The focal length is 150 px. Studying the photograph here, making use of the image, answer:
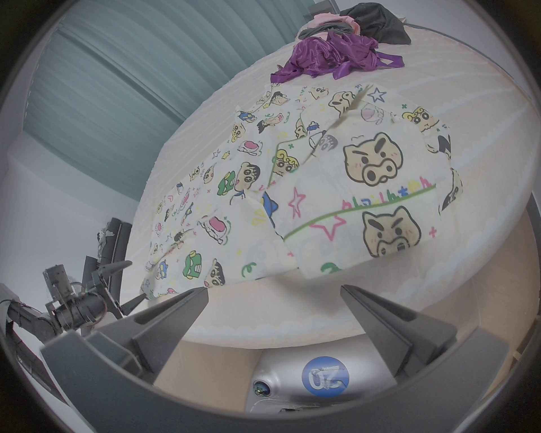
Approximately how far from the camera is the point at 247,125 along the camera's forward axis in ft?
0.94

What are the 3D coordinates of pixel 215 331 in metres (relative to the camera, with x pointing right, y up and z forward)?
(-0.075, -0.156, 0.160)

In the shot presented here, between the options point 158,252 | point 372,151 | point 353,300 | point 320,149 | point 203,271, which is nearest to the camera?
point 353,300

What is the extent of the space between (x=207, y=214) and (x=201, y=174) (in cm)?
13.2

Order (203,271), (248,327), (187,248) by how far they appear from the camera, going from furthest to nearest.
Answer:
(187,248) > (203,271) > (248,327)

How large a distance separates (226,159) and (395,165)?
281mm

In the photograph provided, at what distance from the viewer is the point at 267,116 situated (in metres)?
0.27

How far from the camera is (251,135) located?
271mm

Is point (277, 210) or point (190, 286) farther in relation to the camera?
point (190, 286)

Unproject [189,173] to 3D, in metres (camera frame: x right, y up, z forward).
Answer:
(-0.220, 0.117, 0.358)

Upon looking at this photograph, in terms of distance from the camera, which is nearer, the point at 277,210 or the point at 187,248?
the point at 277,210

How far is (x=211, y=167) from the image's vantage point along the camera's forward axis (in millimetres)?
306

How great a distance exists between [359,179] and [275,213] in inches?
3.09

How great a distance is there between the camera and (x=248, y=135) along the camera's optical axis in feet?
0.91

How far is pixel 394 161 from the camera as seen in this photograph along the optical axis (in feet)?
0.29

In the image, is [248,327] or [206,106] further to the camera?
[206,106]

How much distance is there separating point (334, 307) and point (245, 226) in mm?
129

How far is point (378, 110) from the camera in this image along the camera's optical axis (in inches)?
5.82

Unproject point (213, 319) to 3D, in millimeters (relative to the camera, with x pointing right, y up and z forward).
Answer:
(-75, -137, 163)

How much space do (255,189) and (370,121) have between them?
0.617 feet

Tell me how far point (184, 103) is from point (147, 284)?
156.8 cm

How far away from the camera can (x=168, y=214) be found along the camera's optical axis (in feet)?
1.18

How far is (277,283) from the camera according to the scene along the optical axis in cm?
13.8
